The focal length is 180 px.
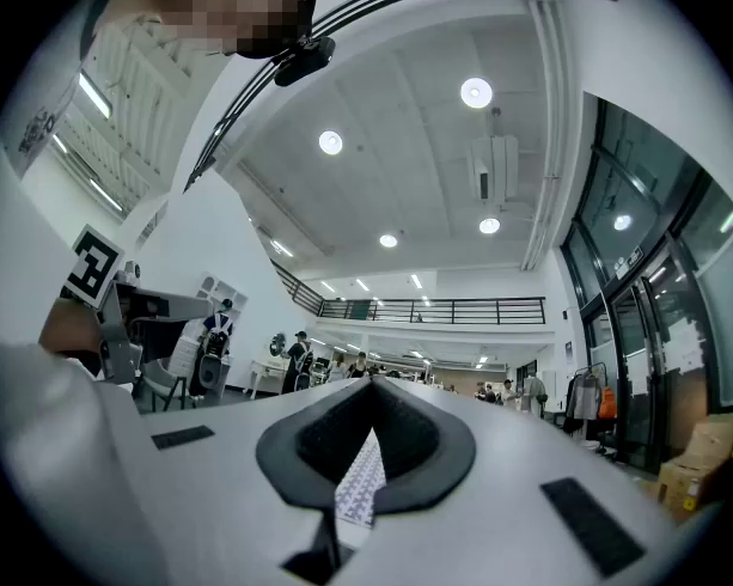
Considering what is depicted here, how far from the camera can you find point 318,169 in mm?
4388

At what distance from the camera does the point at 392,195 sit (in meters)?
4.76

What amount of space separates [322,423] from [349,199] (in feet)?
19.28

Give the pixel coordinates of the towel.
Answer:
[361,486]

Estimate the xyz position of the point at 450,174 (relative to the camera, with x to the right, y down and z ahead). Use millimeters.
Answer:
(2053, -2972, 3747)

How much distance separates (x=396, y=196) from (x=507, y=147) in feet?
10.15

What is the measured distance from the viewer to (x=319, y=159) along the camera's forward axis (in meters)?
4.13

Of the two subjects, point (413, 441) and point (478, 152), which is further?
point (478, 152)

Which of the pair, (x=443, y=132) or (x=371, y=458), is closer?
(x=371, y=458)

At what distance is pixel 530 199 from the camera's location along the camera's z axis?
11.172ft

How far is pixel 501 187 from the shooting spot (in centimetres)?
345.2

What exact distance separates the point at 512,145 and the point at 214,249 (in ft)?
23.09

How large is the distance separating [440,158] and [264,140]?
4.63m

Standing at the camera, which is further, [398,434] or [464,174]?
[464,174]

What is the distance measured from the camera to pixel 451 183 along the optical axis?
12.981 feet

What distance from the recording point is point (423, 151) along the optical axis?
3442 mm

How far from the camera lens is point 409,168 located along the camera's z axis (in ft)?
12.85

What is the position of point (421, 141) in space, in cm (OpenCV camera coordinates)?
(119.9, -341.6, 325.1)
